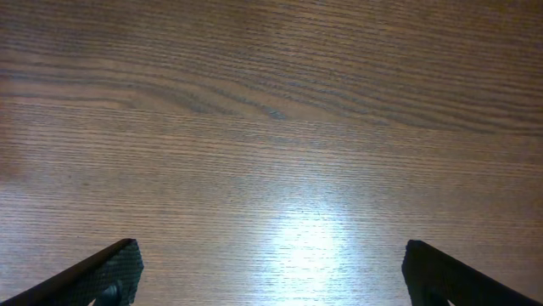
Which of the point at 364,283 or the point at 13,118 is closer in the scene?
the point at 13,118

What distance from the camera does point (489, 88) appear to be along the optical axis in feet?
0.66

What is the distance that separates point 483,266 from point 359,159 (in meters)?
0.17

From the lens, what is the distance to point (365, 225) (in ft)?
0.72

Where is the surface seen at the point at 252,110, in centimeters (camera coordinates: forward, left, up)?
(18.4, 1.1, 2.7)

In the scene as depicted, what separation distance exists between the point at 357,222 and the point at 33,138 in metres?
0.23

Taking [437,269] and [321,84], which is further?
[321,84]

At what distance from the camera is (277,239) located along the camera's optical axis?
213mm

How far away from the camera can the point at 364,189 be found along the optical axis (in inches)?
8.30

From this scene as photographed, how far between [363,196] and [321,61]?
0.349 feet

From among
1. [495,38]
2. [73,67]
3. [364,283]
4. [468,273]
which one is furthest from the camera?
[364,283]

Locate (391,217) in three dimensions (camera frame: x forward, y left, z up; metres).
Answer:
(0.220, -0.098, -0.052)

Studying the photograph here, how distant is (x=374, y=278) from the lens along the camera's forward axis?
23.4 cm

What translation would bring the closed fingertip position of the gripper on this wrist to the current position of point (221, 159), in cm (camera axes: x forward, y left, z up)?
(9.6, 3.2, 3.0)

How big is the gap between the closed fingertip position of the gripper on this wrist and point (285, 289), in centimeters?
15.3

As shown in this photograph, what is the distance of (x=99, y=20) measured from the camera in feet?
0.52

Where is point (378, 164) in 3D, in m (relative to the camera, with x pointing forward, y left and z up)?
(0.207, -0.083, -0.009)

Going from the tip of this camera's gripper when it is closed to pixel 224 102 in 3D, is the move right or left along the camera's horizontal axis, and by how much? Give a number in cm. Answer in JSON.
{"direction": "left", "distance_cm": 2.9}

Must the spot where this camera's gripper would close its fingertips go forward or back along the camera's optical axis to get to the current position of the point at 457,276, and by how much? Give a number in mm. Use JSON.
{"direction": "back", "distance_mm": 27}

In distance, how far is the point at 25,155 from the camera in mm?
173

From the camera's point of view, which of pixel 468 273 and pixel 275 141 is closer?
pixel 468 273

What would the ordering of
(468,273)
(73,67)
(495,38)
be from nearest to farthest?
(468,273) → (73,67) → (495,38)

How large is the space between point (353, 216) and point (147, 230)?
155 millimetres

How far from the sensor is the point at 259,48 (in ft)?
0.57

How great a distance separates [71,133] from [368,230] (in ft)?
0.73

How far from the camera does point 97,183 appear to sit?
18.4cm

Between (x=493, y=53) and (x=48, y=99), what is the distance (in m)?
0.30
